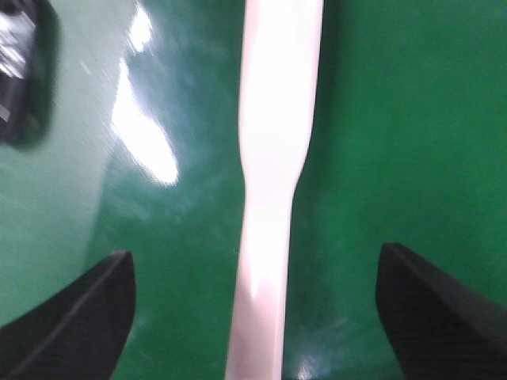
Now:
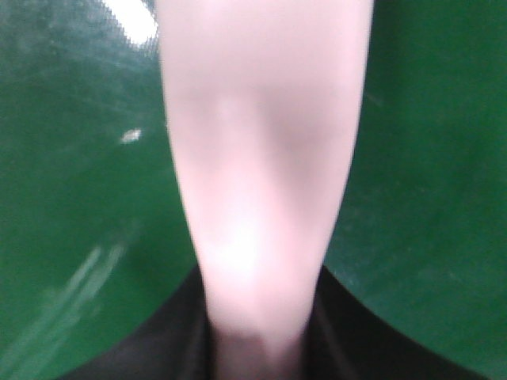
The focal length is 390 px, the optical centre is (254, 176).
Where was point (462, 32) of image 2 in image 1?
[365, 114]
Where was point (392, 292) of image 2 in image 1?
[348, 273]
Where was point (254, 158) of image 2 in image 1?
[257, 144]
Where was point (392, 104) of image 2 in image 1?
[333, 150]
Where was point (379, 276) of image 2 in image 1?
[338, 261]
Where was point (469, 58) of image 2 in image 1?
[371, 127]
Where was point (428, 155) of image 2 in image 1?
[358, 180]
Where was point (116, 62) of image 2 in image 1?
[188, 128]
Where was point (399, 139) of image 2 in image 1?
[340, 170]
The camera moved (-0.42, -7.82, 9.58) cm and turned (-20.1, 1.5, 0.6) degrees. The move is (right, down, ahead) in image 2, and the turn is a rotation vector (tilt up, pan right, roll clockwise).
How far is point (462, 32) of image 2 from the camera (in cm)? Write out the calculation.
Match in image 1: (365, 114)
Lens distortion: small
Corrected for the turn = (365, 114) rotated by (20.1, -1.5, -0.6) degrees = (366, -42)
Parallax in x = 366 − 462 = -96 px
Pixels from centre = 366 − 254 = 112 px
Depth = (focal length × move right − pixels from centre × move ahead) ÷ parallax = (390 × (-0.42) − 112 × 9.58) ÷ (-96) = (-163.8 − 1072.96) ÷ (-96) = -1236.76 ÷ (-96) = 12.9 cm
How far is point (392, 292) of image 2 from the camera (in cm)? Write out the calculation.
Match in image 1: (348, 273)
Lens distortion: small
Corrected for the turn = (348, 273) rotated by (20.1, -1.5, -0.6) degrees = (335, 133)
Parallax in y = 133 − 292 = -159 px
Pixels from centre = 133 − 176 = -43 px
Depth = (focal length × move down − pixels from centre × move ahead) ÷ parallax = (390 × (-7.82) − (-43) × 9.58) ÷ (-159) = (-3049.8 − (-411.94)) ÷ (-159) = -2637.86 ÷ (-159) = 16.6 cm
